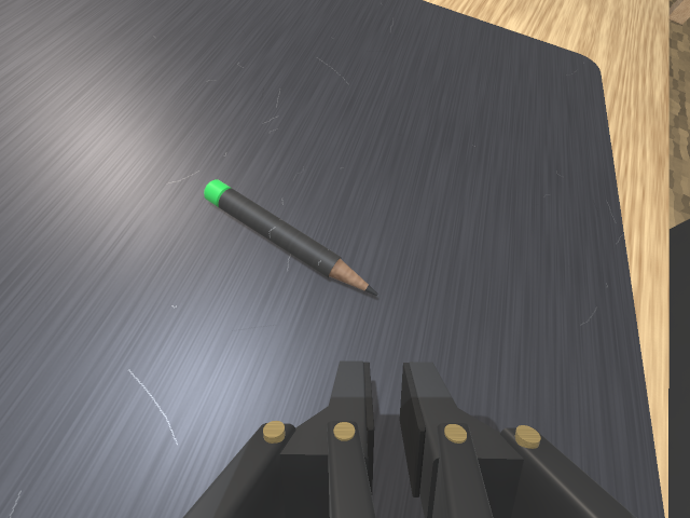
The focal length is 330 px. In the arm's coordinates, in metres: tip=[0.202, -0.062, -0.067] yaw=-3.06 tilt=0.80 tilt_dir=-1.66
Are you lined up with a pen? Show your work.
Pen: at (283, 234)
Where the gripper would land, going straight down: (368, 396)
Offset right in the image ~ -0.038 m
Offset up in the image ~ 0.060 m
Image right, in the arm's axes = (cos(yaw), sin(yaw)) = (cos(-3.06), sin(-3.06)) = (-0.997, -0.082)
Image up, in the arm's axes = (-sin(yaw), cos(yaw)) = (0.082, -0.997)
Move = offset right * image right + offset up * image up = -0.038 * (-0.997, -0.082) + 0.060 * (0.082, -0.997) = (0.043, -0.057) m
New position = tip + move = (0.202, -0.062) + (0.043, -0.057) = (0.245, -0.119) m
Distance to move = sqrt(0.043**2 + (-0.057)**2) = 0.071 m
Lined up (within 0.02 m)? 0.071 >= 0.02, so no
